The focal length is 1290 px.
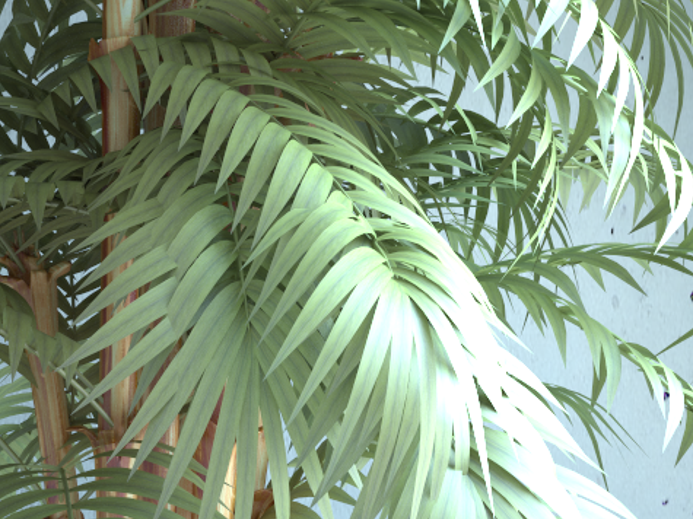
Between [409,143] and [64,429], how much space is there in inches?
14.0

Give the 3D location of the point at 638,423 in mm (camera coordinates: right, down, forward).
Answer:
(467, 264, 2054)

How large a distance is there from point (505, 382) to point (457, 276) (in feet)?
0.19

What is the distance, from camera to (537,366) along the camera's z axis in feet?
6.65

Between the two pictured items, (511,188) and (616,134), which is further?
(511,188)

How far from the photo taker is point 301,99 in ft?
2.50

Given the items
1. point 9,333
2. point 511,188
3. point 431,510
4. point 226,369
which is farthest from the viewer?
point 511,188

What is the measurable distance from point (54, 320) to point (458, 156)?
0.34 metres

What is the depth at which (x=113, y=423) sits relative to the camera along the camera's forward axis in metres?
0.84

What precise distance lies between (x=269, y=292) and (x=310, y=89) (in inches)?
8.7

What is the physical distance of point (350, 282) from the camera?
56cm

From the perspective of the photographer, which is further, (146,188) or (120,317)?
(146,188)

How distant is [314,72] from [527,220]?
285mm

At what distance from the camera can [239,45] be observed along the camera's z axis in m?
0.82

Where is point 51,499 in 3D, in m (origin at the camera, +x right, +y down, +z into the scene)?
(-0.20, 0.16, 0.92)

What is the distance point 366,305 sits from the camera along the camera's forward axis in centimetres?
55

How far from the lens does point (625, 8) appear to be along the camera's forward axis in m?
1.05

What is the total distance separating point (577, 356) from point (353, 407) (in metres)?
1.56

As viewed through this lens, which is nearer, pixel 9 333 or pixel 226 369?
pixel 226 369

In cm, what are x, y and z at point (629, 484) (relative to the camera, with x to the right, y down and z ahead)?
(45, 36, 206)

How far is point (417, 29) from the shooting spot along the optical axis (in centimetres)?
75

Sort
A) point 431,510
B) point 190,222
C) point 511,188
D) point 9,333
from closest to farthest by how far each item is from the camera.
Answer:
point 431,510
point 190,222
point 9,333
point 511,188

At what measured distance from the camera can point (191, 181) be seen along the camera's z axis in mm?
683
